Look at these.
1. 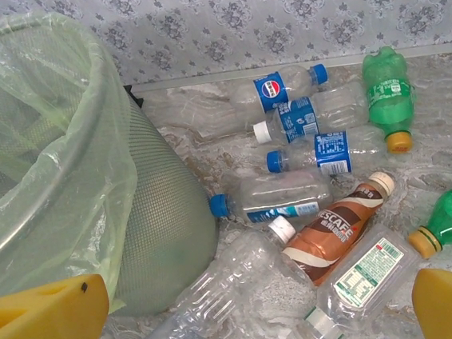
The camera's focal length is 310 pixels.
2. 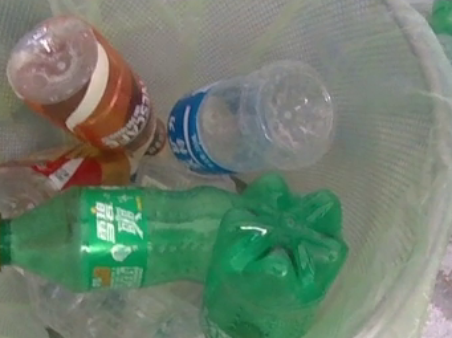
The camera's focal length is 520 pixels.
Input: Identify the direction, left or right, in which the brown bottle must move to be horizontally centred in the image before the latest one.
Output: Left
